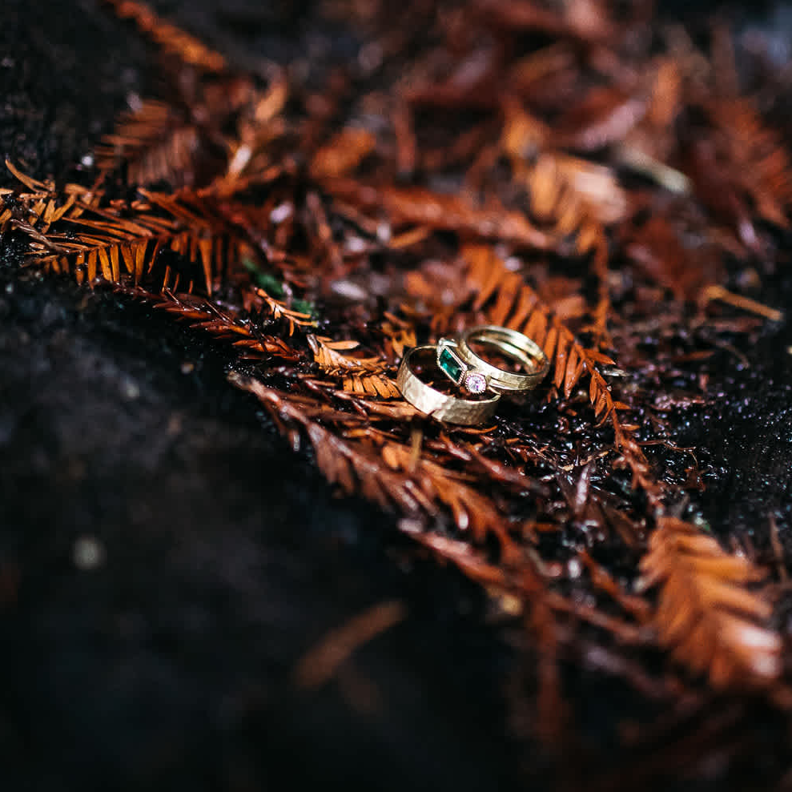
Give the 3D distance separating the point at [136, 665] and the hammered gold wedding band located at [440, 398]. [millimeters] Answer in a sentence.
=> The vector from the point at [136, 665] to the hammered gold wedding band located at [440, 398] has a length of 69mm.
Give the 3D distance separating the point at [283, 709] and the point at [488, 605]. [millimeters] Answer in a sentence.
=> The vector from the point at [283, 709] to the point at [488, 605] has a length of 37mm.
What's the depth of the point at [283, 709] in this frame in millimeters? Tell me briefly.
=> The point at [283, 709] appears at a camera distance of 133mm.
